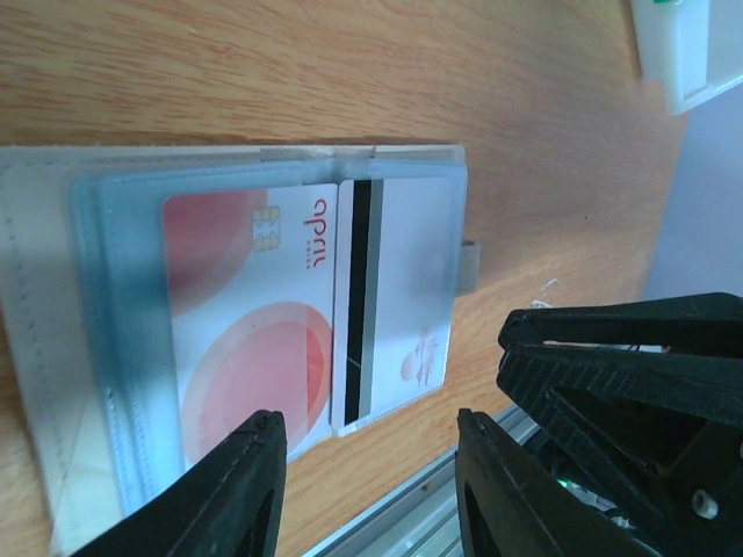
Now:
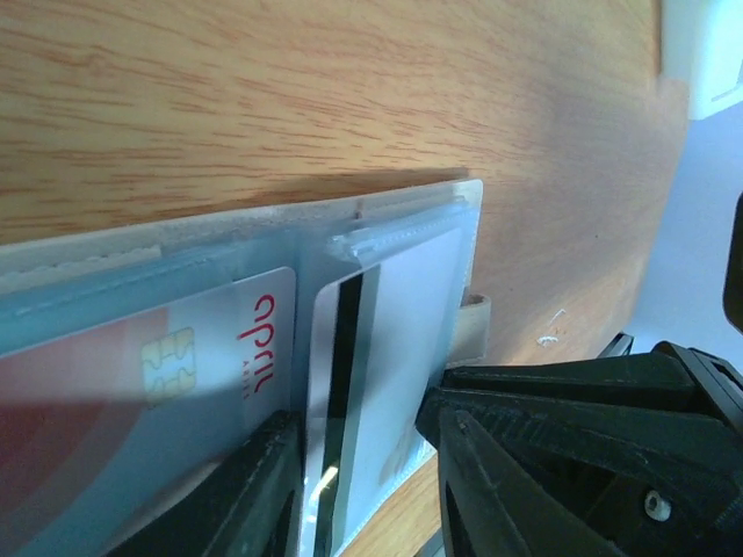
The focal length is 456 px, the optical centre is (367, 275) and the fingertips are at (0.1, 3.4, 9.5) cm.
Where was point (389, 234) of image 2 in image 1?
[391, 163]
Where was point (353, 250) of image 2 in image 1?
[368, 169]
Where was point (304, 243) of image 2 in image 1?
[338, 168]
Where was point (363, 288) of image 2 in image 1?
[372, 192]
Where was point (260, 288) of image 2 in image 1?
[318, 193]
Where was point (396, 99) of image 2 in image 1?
[397, 82]
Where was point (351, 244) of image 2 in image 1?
[367, 166]
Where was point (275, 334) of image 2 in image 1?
[326, 229]
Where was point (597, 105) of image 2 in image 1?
[573, 99]
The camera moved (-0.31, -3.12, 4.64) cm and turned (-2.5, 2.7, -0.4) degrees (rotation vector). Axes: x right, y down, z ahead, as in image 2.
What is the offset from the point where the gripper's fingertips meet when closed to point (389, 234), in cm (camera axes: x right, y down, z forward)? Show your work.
Match in image 1: (391, 163)
Lens distortion: small
With the camera's turn undone = (391, 163) rotated by (2.5, -2.7, 0.4) degrees = (371, 142)
Parallax in y = 142 - 234 = -92 px
Pixels from centre = 142 - 275 = -133 px
Depth = (focal length · move down - pixels from centre · move ahead) / parallax = (456 · (-3.12) - (-133) · 4.64) / (-92) = (-1422.72 - (-617.12)) / (-92) = -805.6 / (-92) = 8.8 cm
Right of the camera = (x - centre x) · depth / focal length = (389 - 367) · 8.8 / 456 = 0.4 cm
Down from the camera = (y - centre y) · depth / focal length = (234 - 275) · 8.8 / 456 = -0.8 cm
From the fingertips = (right, down, depth) - fingertips = (0.4, -0.8, 8.8) - (0.1, 3.4, 9.5) = (0.3, -4.2, -0.7) cm
Between the fingers? no
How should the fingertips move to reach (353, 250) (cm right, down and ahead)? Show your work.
Match in image 1: (368, 169)
Lens distortion: small
With the camera's turn undone = (368, 169) rotated by (2.5, -2.7, 0.4) degrees = (347, 148)
Parallax in y = 148 - 250 = -102 px
Pixels from centre = 148 - 275 = -127 px
Depth = (focal length · move down - pixels from centre · move ahead) / parallax = (456 · (-3.12) - (-127) · 4.64) / (-102) = (-1422.72 - (-589.28)) / (-102) = -833.44 / (-102) = 8.2 cm
Right of the camera = (x - centre x) · depth / focal length = (353 - 367) · 8.2 / 456 = -0.3 cm
Down from the camera = (y - centre y) · depth / focal length = (250 - 275) · 8.2 / 456 = -0.4 cm
From the fingertips = (right, down, depth) - fingertips = (-0.3, -0.4, 8.2) - (0.1, 3.4, 9.5) = (-0.4, -3.8, -1.3) cm
Between the fingers? no
